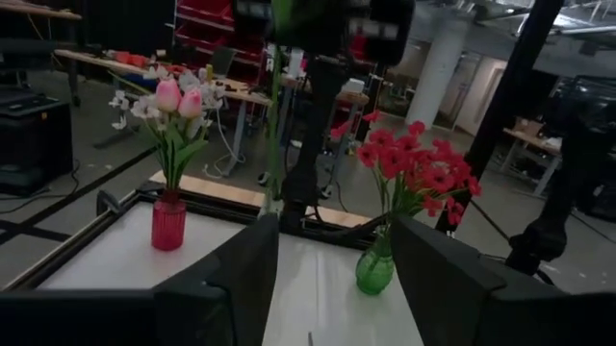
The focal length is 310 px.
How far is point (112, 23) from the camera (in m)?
3.498
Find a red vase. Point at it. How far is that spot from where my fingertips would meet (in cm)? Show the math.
Where the fingertips would meet: pixel (338, 230), depth: about 11.0 cm
Red vase: pixel (167, 223), depth: about 58.7 cm
Forward = object depth - fingertip depth = 58.7 - 11.0 = 47.7 cm
Right of the fingertips: about -27.9 cm
Down from the fingertips: about 7.1 cm
Distance = sqrt(forward^2 + right^2 + down^2) = sqrt(47.7^2 + (-27.9)^2 + 7.1^2) = 55.7 cm
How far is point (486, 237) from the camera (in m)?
2.980
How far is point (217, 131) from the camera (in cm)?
359.5
